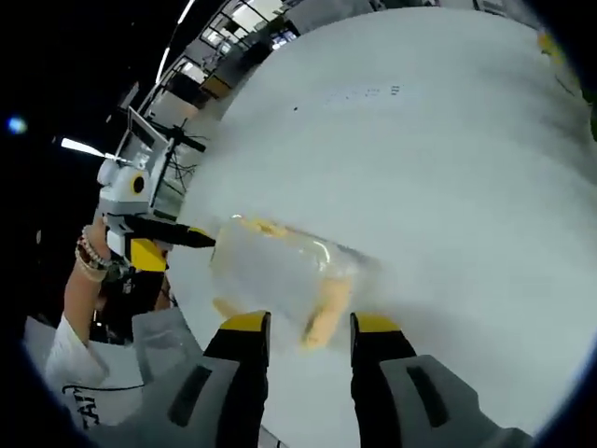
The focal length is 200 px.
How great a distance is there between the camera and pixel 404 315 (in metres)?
0.163

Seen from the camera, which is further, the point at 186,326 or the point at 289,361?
the point at 186,326

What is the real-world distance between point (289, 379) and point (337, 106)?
435mm

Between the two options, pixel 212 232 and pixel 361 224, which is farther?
pixel 212 232

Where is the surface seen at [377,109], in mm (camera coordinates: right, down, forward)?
(108, -178, 246)

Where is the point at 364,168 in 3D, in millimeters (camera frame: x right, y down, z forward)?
(74, -75, 236)

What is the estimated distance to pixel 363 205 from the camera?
0.735 feet

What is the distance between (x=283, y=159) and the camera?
0.338 m

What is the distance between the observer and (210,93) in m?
4.066

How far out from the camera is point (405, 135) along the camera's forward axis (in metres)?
0.210

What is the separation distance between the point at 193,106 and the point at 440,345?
284.70 inches

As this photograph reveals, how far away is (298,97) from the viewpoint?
38.1cm

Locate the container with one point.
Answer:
(280, 273)

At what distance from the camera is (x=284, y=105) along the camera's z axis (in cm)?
40.7

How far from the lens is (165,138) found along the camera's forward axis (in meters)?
0.557

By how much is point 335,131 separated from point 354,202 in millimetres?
133

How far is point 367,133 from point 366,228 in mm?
139

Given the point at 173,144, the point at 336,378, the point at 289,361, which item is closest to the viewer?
the point at 336,378
